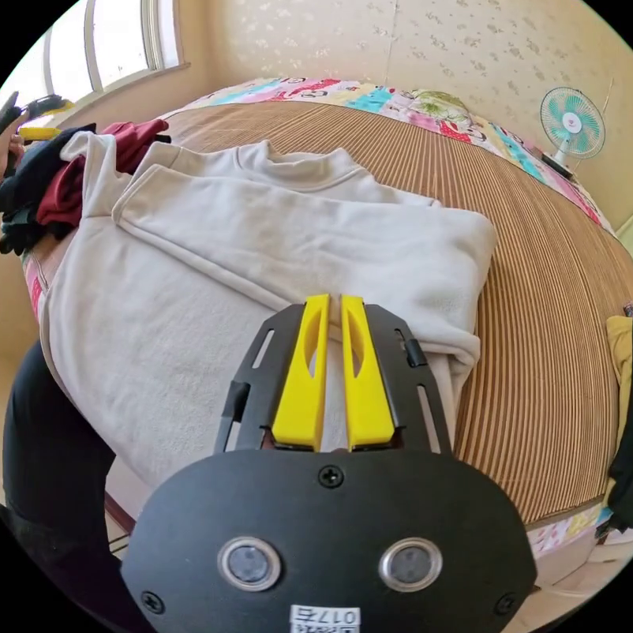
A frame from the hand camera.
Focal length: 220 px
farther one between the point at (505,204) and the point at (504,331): The point at (505,204)
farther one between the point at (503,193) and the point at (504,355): The point at (503,193)
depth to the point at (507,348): 19.4 centimeters
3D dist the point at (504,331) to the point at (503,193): 44.0 centimeters
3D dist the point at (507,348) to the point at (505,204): 39.4 centimeters
